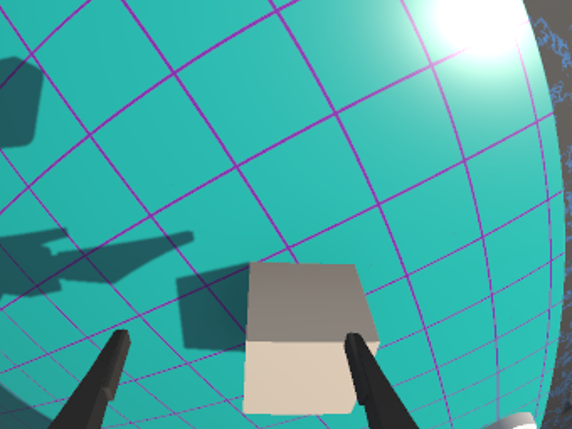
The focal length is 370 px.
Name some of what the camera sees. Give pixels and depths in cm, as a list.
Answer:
- block (303, 337): 14.9 cm

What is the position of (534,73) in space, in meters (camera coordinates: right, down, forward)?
(0.133, -0.074, 0.155)

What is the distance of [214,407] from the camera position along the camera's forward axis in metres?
0.261

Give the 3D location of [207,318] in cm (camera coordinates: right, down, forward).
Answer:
(-4.7, 6.4, 21.4)

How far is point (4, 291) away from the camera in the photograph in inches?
7.80

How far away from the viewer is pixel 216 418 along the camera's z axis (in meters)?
0.269

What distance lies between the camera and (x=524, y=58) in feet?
0.496

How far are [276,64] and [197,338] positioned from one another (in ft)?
0.558

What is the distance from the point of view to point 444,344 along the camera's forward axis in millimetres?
240

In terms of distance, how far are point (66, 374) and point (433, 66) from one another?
1.073 ft

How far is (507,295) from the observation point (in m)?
0.223

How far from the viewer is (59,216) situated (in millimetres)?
175

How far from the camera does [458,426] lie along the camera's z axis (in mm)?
307
